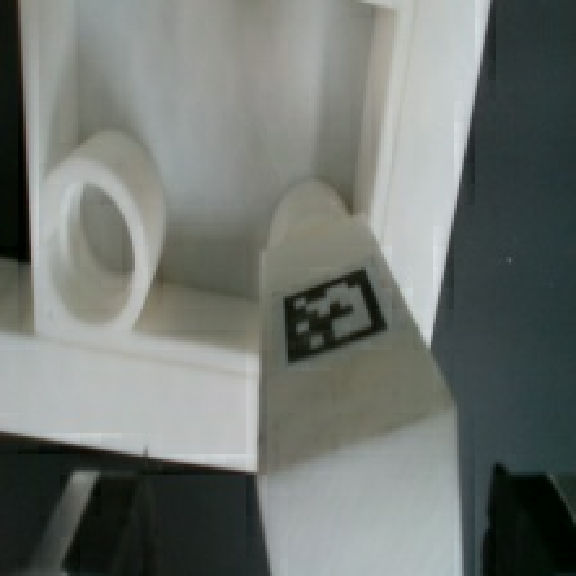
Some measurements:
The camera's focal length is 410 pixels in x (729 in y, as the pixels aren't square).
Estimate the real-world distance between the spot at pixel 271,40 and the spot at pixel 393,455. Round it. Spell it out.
Ten centimetres
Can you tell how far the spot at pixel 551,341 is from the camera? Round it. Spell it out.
Seventeen centimetres
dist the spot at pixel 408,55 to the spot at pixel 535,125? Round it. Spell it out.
Seven centimetres
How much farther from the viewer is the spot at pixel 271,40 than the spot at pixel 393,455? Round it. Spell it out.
Seven centimetres
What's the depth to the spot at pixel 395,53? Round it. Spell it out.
Eleven centimetres
